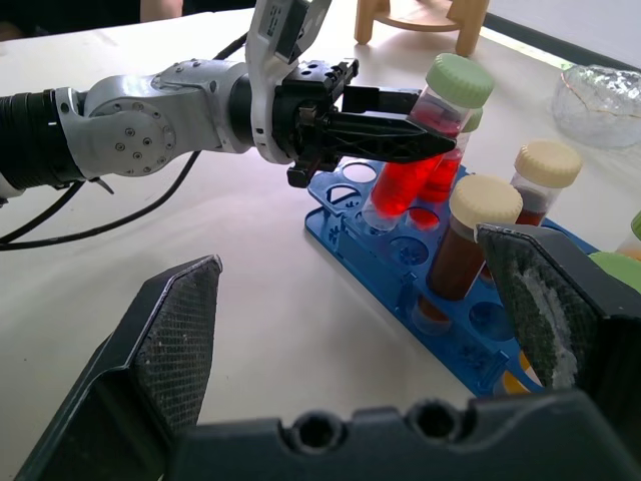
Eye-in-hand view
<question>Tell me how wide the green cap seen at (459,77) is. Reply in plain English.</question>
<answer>The estimated width of the green cap seen at (459,77) is 3.4 cm.</answer>
